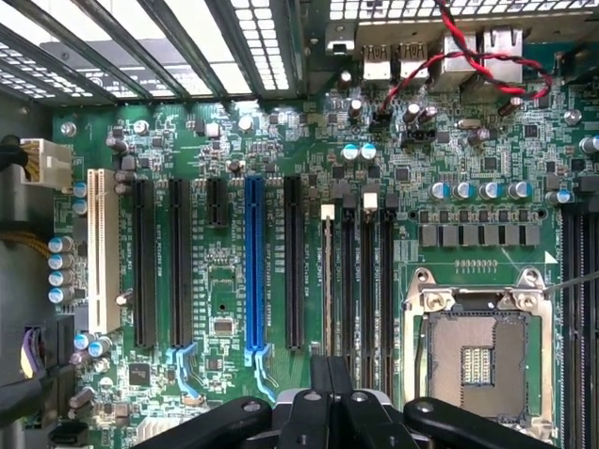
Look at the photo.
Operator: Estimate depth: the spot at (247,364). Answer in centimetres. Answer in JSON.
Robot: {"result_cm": 18.5}
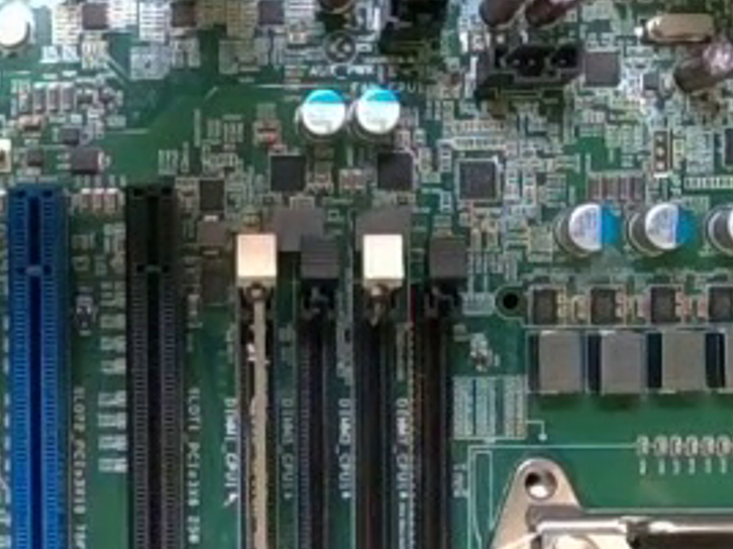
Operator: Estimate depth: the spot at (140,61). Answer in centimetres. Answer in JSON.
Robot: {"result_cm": 19.3}
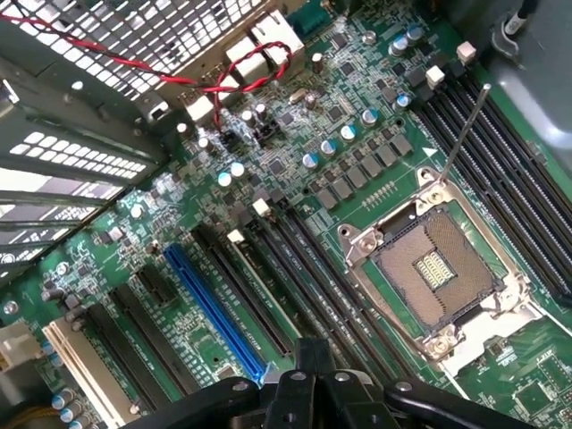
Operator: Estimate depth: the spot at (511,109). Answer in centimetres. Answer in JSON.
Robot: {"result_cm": 19.7}
